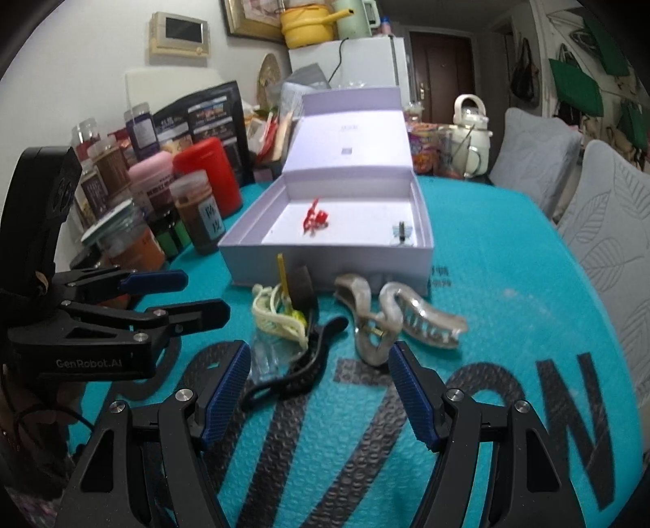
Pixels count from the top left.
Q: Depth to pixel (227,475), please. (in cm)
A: about 12.9cm
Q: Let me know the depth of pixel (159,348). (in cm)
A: about 9.4cm
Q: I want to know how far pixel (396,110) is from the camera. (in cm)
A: about 43.7cm
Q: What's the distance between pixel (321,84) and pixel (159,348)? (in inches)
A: about 27.8in
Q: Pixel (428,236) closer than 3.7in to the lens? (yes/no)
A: no
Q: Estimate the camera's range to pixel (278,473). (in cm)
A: about 13.1cm
